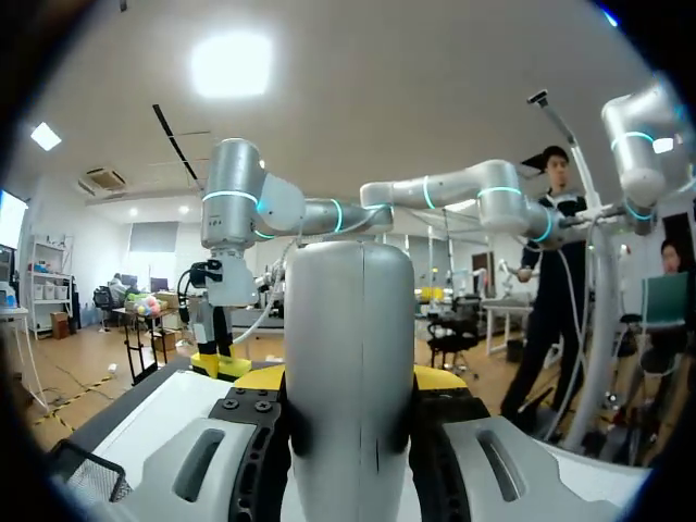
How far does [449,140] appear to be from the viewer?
7.206 ft

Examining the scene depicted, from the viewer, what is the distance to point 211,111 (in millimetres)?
1504

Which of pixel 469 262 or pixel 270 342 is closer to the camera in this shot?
pixel 270 342

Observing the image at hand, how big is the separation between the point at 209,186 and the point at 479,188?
1.921 ft

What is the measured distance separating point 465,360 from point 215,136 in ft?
13.593

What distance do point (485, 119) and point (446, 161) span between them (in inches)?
38.66

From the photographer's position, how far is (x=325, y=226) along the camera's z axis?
584mm

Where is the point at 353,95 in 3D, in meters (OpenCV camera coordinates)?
(0.003, -1.535, 1.610)

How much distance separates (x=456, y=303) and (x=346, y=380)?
297.0 centimetres

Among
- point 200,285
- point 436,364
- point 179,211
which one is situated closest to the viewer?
point 200,285

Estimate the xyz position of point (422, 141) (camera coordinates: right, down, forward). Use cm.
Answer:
(79.6, -147.2, 229.3)

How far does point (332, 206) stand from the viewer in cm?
59.3

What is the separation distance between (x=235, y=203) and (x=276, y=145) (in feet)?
8.317

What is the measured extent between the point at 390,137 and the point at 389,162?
557 mm

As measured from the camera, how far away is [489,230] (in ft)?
1.650

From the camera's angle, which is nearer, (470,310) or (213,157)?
(213,157)

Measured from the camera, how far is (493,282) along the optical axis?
4957mm

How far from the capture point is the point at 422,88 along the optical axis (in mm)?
1469

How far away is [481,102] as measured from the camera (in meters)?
1.485

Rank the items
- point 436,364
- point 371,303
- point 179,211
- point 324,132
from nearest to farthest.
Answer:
point 371,303 → point 324,132 → point 436,364 → point 179,211

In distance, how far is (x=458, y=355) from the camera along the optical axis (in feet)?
8.512

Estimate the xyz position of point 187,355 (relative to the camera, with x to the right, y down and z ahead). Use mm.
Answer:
(-2316, 1201, 2439)
